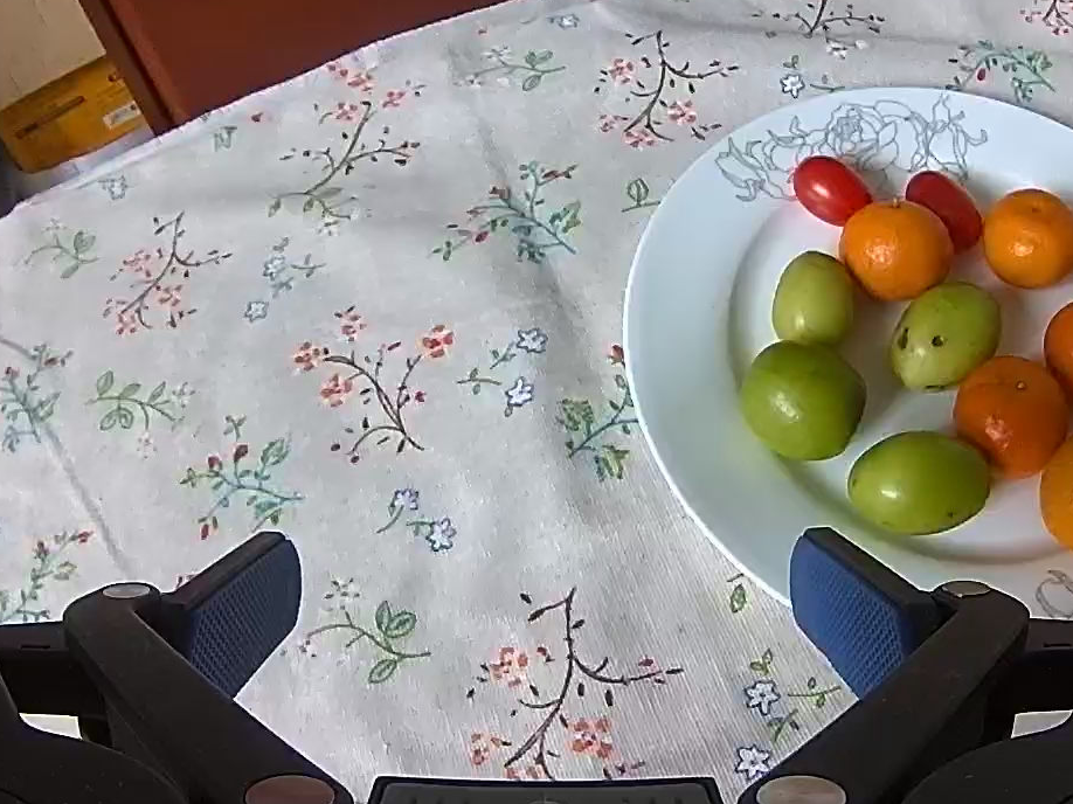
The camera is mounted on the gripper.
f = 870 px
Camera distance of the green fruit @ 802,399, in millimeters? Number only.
213
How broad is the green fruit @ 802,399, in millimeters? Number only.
32
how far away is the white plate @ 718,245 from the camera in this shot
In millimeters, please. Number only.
268
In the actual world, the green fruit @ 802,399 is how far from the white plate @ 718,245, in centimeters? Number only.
7.1
